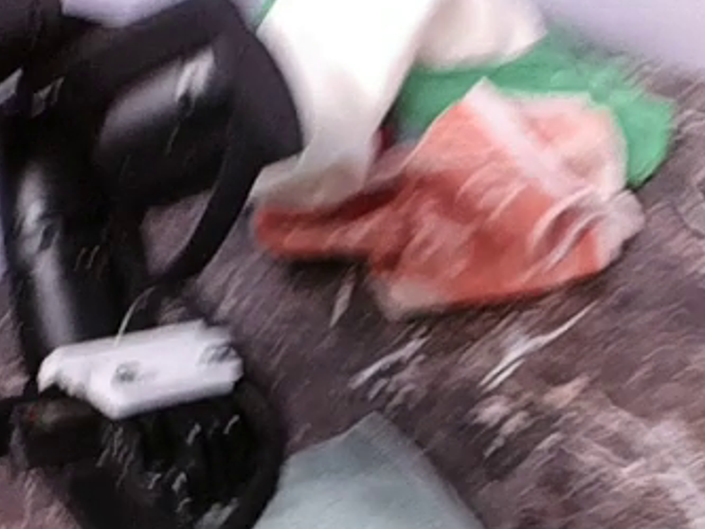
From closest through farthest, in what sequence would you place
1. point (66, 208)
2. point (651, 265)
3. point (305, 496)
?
point (66, 208) → point (305, 496) → point (651, 265)

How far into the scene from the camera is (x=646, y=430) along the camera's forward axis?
0.278 meters

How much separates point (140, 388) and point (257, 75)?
4.28 inches

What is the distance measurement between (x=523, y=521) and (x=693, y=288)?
156mm

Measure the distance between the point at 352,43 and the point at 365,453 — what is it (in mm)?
271

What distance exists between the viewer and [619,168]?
0.420 m

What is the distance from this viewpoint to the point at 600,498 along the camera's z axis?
260 mm

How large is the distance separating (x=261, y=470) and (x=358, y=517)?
0.345 feet

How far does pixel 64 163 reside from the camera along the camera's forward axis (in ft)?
0.795

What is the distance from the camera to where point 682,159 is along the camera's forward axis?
0.433 meters

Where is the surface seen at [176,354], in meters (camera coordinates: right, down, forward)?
(-0.050, 0.025, 0.200)

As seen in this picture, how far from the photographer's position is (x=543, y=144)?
0.417m

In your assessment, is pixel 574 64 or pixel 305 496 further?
pixel 574 64

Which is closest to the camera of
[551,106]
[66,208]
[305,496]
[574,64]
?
[66,208]

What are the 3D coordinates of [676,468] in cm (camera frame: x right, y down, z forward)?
(12.8, 8.0, 25.9)

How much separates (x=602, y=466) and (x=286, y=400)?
16.3cm

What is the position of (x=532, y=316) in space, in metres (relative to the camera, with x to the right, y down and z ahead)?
(0.091, 0.026, 0.358)

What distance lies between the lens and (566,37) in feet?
2.306

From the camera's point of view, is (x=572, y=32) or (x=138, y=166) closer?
(x=138, y=166)

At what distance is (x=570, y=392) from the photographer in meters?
0.309

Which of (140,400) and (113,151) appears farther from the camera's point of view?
(113,151)

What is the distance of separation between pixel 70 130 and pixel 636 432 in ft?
0.817

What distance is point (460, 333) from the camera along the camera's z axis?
36.4 centimetres
